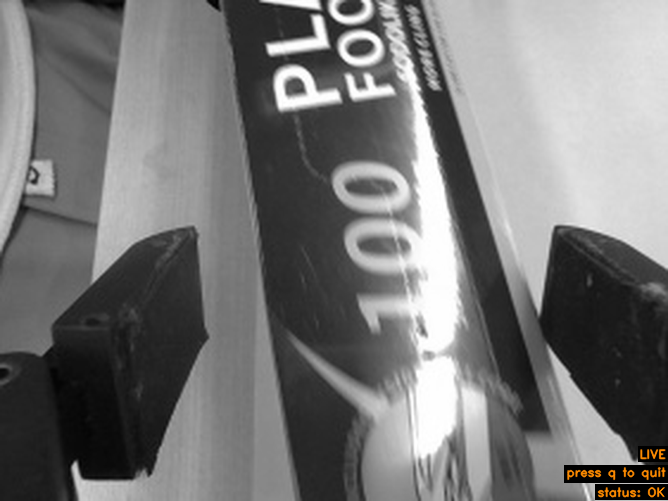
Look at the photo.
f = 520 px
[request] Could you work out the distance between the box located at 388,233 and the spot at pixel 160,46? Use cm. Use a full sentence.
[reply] The spot at pixel 160,46 lies at a distance from the box located at 388,233 of about 20.0 cm.
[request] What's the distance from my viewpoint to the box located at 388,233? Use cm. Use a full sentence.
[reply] The image puts the box located at 388,233 at a depth of 10.5 cm.
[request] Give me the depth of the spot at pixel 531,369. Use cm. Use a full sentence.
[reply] Seen from the camera, the spot at pixel 531,369 lies at a depth of 8.8 cm.
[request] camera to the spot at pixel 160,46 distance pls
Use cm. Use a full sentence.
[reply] The scene depth at the spot at pixel 160,46 is 25.1 cm.
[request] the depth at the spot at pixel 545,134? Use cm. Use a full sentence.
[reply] From the viewpoint of this photo, the spot at pixel 545,134 is 21.4 cm away.
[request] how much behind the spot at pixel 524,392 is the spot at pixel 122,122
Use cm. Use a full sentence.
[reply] The depth of the spot at pixel 122,122 minus the depth of the spot at pixel 524,392 comes out to 14.4 cm.
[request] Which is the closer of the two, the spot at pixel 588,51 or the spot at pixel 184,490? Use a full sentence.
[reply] Comparing the spot at pixel 588,51 and the spot at pixel 184,490, the smaller distance from the camera belongs to the spot at pixel 184,490.
